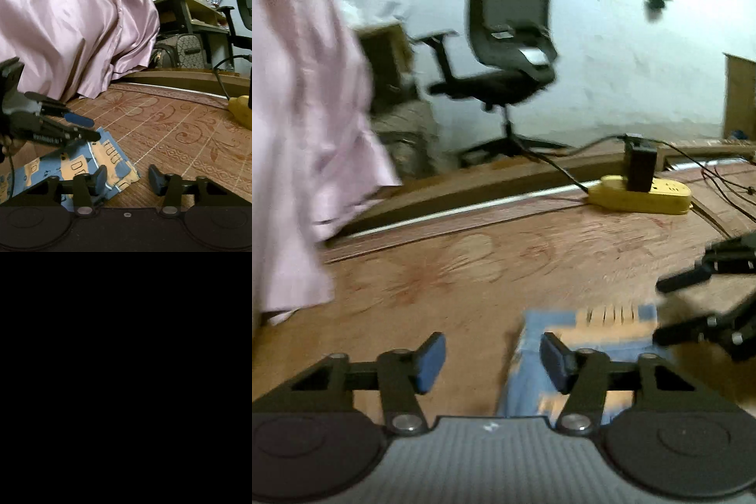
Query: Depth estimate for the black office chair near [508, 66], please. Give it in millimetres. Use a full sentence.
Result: From the lens, the black office chair near [508, 66] is about 911 mm away.
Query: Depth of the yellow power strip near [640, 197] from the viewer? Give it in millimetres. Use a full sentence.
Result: The camera is separated from the yellow power strip near [640, 197] by 381 mm.
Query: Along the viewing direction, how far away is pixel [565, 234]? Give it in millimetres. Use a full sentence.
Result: The picture puts pixel [565, 234] at a depth of 373 mm.
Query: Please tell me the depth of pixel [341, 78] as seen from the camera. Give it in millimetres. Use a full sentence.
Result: Pixel [341, 78] lies at roughly 398 mm from the camera.
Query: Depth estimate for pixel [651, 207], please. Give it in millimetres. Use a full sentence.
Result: Pixel [651, 207] has a depth from the camera of 385 mm.
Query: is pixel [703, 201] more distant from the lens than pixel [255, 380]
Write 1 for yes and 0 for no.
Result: 1
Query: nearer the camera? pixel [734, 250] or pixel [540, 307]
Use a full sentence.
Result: Between pixel [540, 307] and pixel [734, 250], the nearer to the camera turns out to be pixel [734, 250].
